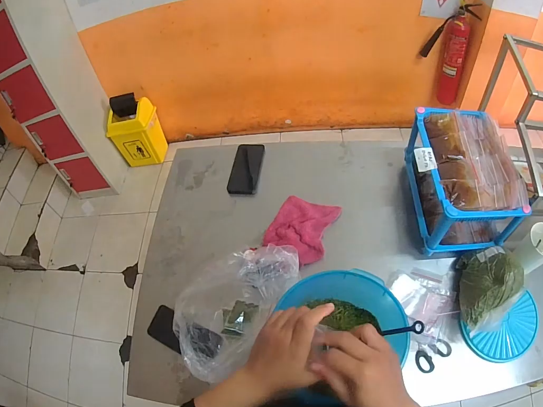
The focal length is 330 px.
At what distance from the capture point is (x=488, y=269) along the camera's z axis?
0.533 metres

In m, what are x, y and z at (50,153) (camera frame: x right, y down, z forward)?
(-1.379, -0.303, 1.647)

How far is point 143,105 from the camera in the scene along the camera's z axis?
1.796 m

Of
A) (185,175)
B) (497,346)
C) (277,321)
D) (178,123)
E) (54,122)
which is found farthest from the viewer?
(178,123)

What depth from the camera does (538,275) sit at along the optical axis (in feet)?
2.023

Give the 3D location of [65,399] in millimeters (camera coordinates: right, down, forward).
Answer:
(-1154, 1013, 1237)

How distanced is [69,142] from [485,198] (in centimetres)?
194.7

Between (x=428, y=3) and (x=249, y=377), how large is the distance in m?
1.682

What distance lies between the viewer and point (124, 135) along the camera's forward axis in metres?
1.817

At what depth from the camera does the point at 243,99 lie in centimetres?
186.1

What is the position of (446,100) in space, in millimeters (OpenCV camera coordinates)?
(1005, -617, 1625)

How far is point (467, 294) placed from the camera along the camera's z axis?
56.8 centimetres

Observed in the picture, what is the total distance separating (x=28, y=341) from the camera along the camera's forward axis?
4.695ft

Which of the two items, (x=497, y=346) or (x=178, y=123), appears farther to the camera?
(x=178, y=123)

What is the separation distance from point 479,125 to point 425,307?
436mm

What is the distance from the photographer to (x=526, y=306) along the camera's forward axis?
54.0 centimetres

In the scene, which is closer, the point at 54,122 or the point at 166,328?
the point at 166,328

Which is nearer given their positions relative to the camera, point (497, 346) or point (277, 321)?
point (277, 321)

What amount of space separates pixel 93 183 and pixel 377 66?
185.1 centimetres

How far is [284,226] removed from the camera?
2.443 ft

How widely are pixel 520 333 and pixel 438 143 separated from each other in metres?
0.473

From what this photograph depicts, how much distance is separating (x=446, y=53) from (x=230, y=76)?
1.193 meters

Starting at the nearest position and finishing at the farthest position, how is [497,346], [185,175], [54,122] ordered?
[497,346] → [185,175] → [54,122]
